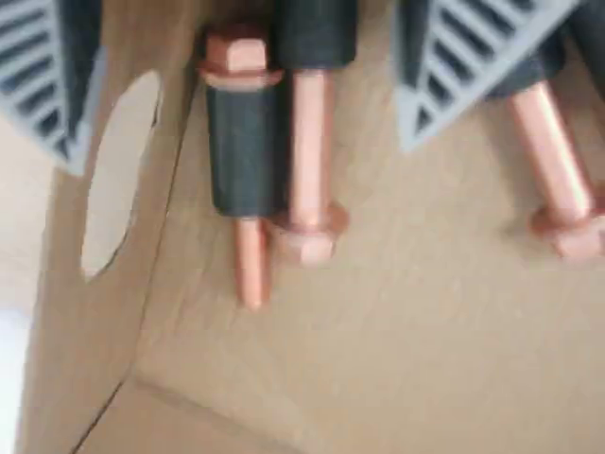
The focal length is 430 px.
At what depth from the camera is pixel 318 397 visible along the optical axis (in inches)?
6.39

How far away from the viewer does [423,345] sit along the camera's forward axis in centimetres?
14.8

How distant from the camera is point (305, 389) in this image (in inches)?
6.37

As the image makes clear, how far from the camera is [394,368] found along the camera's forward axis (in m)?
0.154

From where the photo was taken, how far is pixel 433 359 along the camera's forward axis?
15.0cm

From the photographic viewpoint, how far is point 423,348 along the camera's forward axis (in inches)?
5.86

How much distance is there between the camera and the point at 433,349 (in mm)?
148

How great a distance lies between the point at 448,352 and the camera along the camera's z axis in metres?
0.148

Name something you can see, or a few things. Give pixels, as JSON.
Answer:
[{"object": "box floor", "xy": [425, 370]}]
